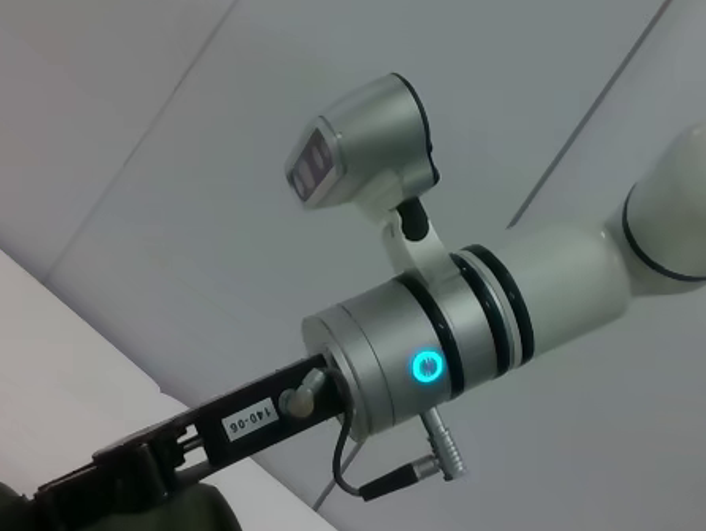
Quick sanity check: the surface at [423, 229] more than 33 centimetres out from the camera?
Yep
